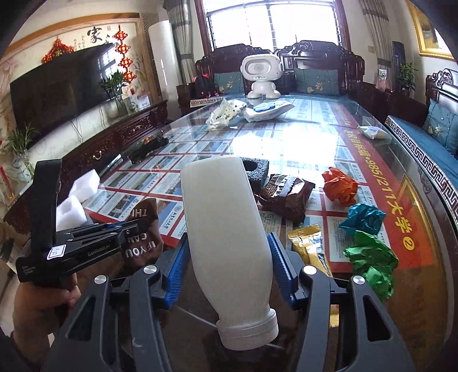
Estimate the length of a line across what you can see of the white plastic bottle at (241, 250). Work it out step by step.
Physical size ≈ 4.6 cm
Endpoints: (192, 263), (269, 244)
Apparent size = sqrt((269 - 192)^2 + (263 - 244)^2) = 79 px
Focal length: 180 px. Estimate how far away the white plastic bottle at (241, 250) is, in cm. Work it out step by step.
Distance = focal length * physical size / apparent size = 180 * 4.6 / 79 = 10.5 cm
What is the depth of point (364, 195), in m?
0.230
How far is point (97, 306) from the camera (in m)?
0.044
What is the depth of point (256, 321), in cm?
8.2
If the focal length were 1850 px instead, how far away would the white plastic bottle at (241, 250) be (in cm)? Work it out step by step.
Distance = focal length * physical size / apparent size = 1850 * 4.6 / 79 = 107.7 cm
